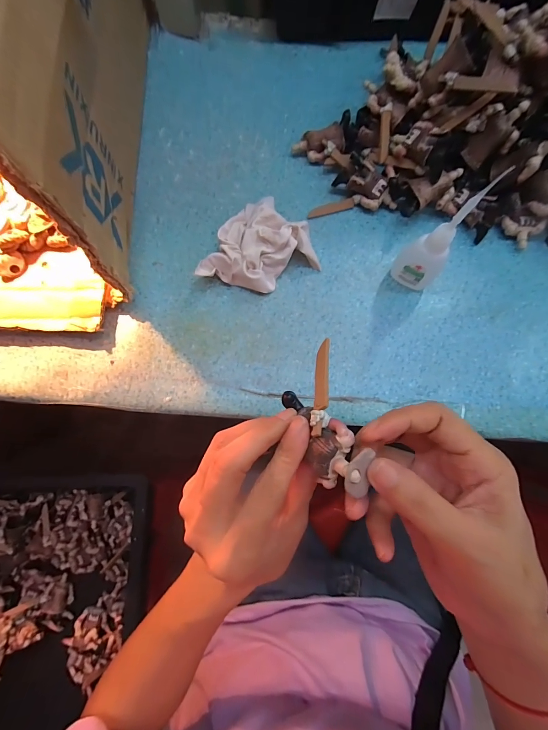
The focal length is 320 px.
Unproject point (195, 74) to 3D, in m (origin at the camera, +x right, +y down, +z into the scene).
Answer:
(-0.082, -0.304, 0.333)

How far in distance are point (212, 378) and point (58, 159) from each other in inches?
6.52

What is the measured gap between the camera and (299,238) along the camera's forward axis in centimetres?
26.7

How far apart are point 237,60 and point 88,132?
0.224 meters

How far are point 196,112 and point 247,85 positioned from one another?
0.062 metres

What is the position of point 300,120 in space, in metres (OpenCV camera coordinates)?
(0.026, -0.246, 0.320)

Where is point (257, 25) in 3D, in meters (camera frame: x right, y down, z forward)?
(-0.018, -0.373, 0.349)

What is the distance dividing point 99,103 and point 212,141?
0.112 meters

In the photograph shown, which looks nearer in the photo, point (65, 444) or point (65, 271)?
point (65, 271)

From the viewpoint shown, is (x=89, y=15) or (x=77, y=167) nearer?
(x=77, y=167)

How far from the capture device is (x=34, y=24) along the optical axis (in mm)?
159

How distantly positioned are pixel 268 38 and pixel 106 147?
245 mm

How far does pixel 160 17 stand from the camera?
328 mm

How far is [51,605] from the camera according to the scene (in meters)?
0.470

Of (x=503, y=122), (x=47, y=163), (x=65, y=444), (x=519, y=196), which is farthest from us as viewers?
(x=65, y=444)

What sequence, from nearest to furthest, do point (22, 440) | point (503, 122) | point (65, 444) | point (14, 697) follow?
1. point (503, 122)
2. point (14, 697)
3. point (22, 440)
4. point (65, 444)

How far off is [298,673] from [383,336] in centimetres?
34.5

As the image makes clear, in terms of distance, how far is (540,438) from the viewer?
25.7 cm

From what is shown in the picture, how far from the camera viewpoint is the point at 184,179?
0.304 m

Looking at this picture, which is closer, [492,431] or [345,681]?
[492,431]

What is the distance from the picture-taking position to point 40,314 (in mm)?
261

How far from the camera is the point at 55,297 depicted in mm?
265

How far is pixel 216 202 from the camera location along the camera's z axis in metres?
0.299
